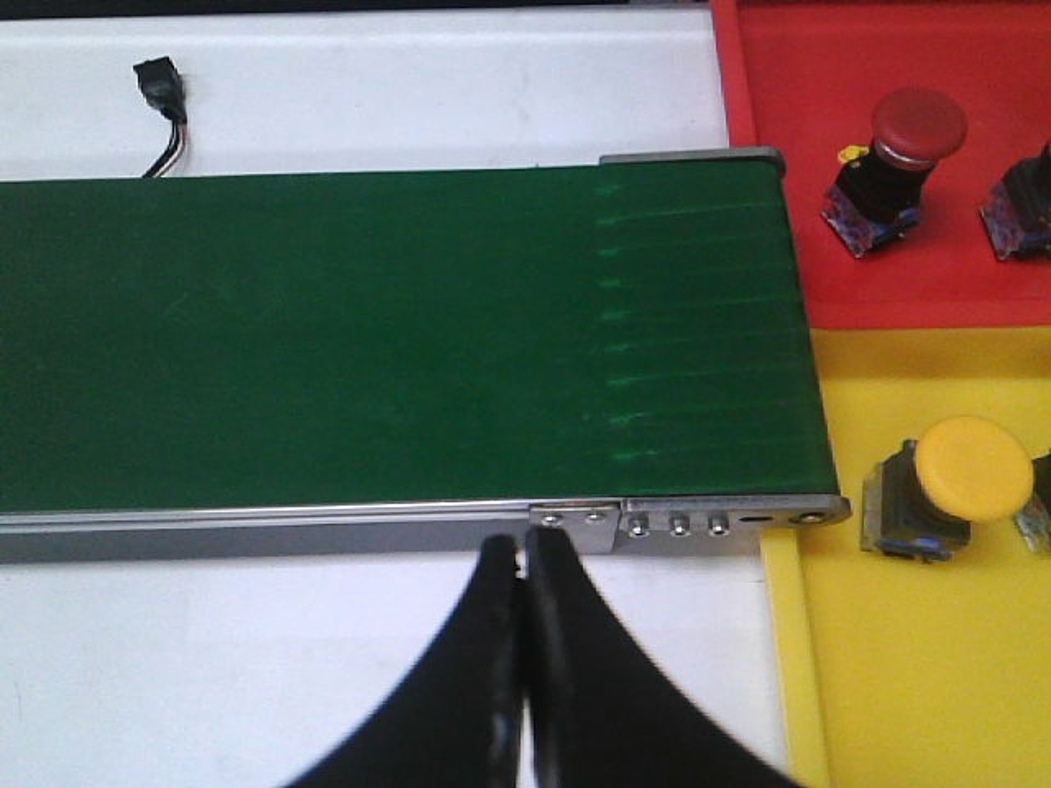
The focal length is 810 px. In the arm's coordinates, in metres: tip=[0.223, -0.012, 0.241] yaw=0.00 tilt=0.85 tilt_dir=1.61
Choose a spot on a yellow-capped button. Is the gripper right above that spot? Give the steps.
Yellow-capped button: pixel (972, 467)
Spot straight below the gripper: (571, 729)
Offset right in the image ≈ 0.141 m
Offset up in the image ≈ 0.074 m
Image right, in the arm's axes = (cos(yaw), sin(yaw)) = (cos(0.00), sin(0.00)) = (1.000, 0.000)
Image up, in the arm's axes = (-sin(yaw), cos(yaw)) = (0.000, 1.000)
Move = offset right × image right + offset up × image up = 0.141 × (1.000, 0.000) + 0.074 × (0.000, 1.000) = (0.141, 0.074) m
Target = tip + move = (0.223, -0.012) + (0.141, 0.074) = (0.364, 0.062) m
Distance to move = √(0.141² + 0.074²) = 0.159 m
Lined up (within 0.02 m)? 0.159 ≥ 0.02, so no
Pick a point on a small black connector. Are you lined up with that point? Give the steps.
Small black connector: pixel (158, 77)
Spot straight below the gripper: (571, 729)
Offset right in the image ≈ -0.214 m
Offset up in the image ≈ 0.334 m
Image right, in the arm's axes = (cos(yaw), sin(yaw)) = (cos(0.00), sin(0.00)) = (1.000, 0.000)
Image up, in the arm's axes = (-sin(yaw), cos(yaw)) = (0.000, 1.000)
Move = offset right × image right + offset up × image up = -0.214 × (1.000, 0.000) + 0.334 × (0.000, 1.000) = (-0.214, 0.334) m
Target = tip + move = (0.223, -0.012) + (-0.214, 0.334) = (0.009, 0.322) m
Distance to move = √((-0.214)² + 0.334²) = 0.397 m
Lined up (within 0.02 m)? 0.397 ≥ 0.02, so no
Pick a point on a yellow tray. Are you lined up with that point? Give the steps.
Yellow tray: pixel (917, 664)
Spot straight below the gripper: (571, 729)
Offset right in the image ≈ 0.137 m
Offset up in the image ≈ 0.022 m
Image right, in the arm's axes = (cos(yaw), sin(yaw)) = (cos(0.00), sin(0.00)) = (1.000, 0.000)
Image up, in the arm's axes = (-sin(yaw), cos(yaw)) = (0.000, 1.000)
Move = offset right × image right + offset up × image up = 0.137 × (1.000, 0.000) + 0.022 × (0.000, 1.000) = (0.137, 0.022) m
Target = tip + move = (0.223, -0.012) + (0.137, 0.022) = (0.360, 0.010) m
Distance to move = √(0.137² + 0.022²) = 0.139 m
Lined up (within 0.02 m)? 0.139 ≥ 0.02, so no
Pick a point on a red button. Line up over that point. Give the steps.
Red button: pixel (917, 122)
Spot straight below the gripper: (571, 729)
Offset right in the image ≈ 0.156 m
Offset up in the image ≈ 0.225 m
Image right, in the arm's axes = (cos(yaw), sin(yaw)) = (cos(0.00), sin(0.00)) = (1.000, 0.000)
Image up, in the arm's axes = (-sin(yaw), cos(yaw)) = (0.000, 1.000)
Move = offset right × image right + offset up × image up = 0.156 × (1.000, 0.000) + 0.225 × (0.000, 1.000) = (0.156, 0.225) m
Target = tip + move = (0.223, -0.012) + (0.156, 0.225) = (0.379, 0.213) m
Distance to move = √(0.156² + 0.225²) = 0.274 m
Lined up already (within 0.02 m)? 0.274 ≥ 0.02, so no
